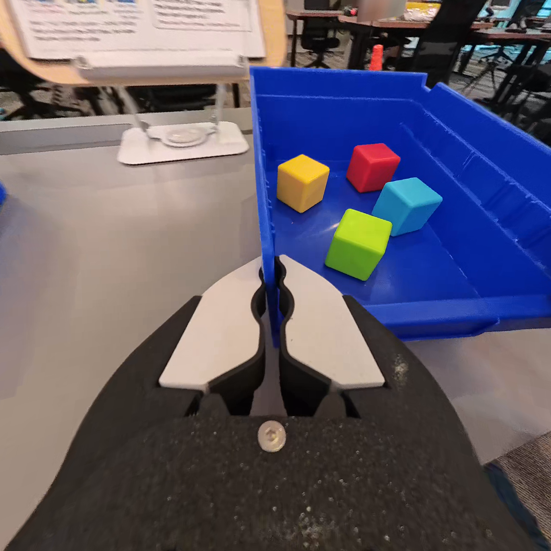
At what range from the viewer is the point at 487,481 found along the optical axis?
0.046m

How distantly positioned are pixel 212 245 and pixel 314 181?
13.5 centimetres

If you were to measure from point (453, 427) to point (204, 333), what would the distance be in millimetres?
72

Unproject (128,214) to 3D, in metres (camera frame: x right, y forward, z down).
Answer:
(-0.194, 0.304, -0.080)

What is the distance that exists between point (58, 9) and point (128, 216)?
0.766 feet

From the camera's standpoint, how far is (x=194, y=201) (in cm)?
32.9

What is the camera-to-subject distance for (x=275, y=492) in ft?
0.136

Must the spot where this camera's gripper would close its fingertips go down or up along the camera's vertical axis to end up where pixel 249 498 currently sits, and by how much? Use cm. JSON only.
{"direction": "down", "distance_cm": 4.9}

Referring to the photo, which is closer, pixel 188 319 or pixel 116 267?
pixel 188 319

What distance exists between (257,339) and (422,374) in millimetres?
49

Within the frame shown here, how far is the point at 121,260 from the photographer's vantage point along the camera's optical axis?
0.253 m

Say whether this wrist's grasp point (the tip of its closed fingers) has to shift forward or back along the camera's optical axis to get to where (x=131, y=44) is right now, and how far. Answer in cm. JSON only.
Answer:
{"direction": "forward", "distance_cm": 14.2}

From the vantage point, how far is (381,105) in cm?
28.9

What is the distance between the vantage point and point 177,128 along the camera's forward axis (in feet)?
1.575

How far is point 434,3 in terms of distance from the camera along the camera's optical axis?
6.679 ft

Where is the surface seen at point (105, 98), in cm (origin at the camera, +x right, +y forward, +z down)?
(-126.6, 172.2, -132.2)

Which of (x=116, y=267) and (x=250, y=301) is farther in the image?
(x=116, y=267)

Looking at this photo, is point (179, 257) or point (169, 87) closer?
point (179, 257)

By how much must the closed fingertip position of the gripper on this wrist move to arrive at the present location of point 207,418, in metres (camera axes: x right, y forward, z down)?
(-0.014, -0.091, 0.042)

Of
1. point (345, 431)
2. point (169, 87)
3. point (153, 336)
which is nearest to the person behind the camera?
point (345, 431)

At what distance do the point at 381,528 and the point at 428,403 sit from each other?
0.031m

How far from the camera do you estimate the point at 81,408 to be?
0.163m

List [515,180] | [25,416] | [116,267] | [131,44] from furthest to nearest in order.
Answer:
[131,44]
[116,267]
[515,180]
[25,416]

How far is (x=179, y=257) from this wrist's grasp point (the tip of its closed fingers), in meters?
0.157

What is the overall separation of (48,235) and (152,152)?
226 millimetres

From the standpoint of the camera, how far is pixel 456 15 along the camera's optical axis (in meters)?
1.907

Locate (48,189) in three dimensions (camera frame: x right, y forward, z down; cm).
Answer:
(-33.1, 33.6, -12.5)
